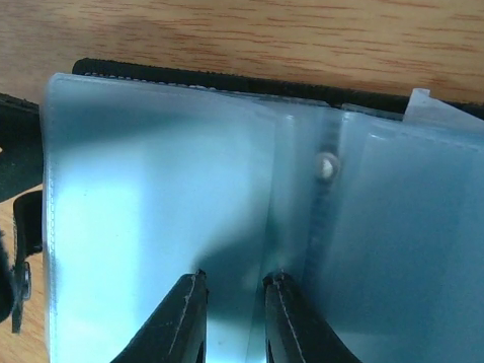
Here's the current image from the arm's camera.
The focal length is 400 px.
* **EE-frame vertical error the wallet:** 3 cm up
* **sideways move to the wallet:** 3 cm right
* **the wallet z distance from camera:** 7 cm
